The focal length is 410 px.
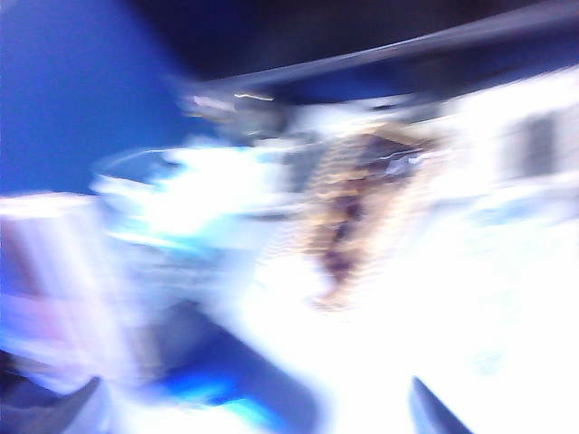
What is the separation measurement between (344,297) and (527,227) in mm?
206

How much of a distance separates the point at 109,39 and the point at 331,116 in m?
0.386

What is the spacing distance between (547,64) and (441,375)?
14.96 inches

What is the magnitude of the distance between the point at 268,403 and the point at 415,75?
458mm

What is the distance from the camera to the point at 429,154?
0.463 meters

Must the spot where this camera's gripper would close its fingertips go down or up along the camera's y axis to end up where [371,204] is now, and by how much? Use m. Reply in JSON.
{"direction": "up", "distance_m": 0.050}

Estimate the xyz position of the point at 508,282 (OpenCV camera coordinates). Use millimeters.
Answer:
(209, 65, 404)

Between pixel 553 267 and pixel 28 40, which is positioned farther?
pixel 28 40

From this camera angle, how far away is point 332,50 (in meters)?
0.465

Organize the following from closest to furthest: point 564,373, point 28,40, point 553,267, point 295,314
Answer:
point 564,373 → point 553,267 → point 295,314 → point 28,40

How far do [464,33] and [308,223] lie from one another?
0.272 m

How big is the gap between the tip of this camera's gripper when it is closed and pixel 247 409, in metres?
0.407

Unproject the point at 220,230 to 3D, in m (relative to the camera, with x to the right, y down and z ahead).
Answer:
(-0.123, 0.024, 0.681)

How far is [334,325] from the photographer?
476 mm

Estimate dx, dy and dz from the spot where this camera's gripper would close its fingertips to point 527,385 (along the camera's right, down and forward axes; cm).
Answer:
(20.5, 10.6, 25.2)

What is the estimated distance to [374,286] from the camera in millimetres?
475

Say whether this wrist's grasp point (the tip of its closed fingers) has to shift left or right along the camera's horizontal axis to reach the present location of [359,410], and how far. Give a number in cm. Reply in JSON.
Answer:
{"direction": "right", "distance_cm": 7.3}

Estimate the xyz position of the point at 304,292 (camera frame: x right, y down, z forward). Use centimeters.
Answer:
(1.2, 9.2, 49.4)

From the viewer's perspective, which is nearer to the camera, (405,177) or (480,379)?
(480,379)

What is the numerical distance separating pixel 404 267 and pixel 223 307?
26.4cm

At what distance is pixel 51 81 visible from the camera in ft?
2.064

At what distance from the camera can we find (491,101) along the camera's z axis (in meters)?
0.480

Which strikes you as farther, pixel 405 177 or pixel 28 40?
pixel 28 40

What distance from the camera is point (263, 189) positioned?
63.4cm

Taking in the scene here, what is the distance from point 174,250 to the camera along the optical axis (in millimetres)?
645

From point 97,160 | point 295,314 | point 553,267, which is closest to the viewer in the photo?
point 553,267

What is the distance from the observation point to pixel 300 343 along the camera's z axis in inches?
19.12
